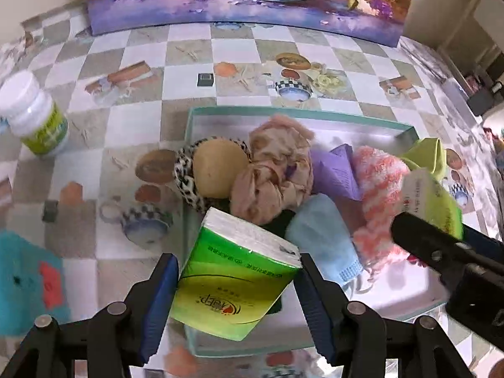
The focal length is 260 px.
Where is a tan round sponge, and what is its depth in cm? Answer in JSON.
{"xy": [219, 159], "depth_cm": 19.7}
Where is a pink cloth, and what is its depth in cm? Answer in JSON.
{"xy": [277, 180], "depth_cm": 19.7}
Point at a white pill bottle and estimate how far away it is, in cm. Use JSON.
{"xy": [33, 114], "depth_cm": 18.6}
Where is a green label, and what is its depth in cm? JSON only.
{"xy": [47, 138], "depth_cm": 21.8}
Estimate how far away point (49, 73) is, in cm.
29.8
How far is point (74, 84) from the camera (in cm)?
29.0
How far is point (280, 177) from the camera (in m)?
0.20
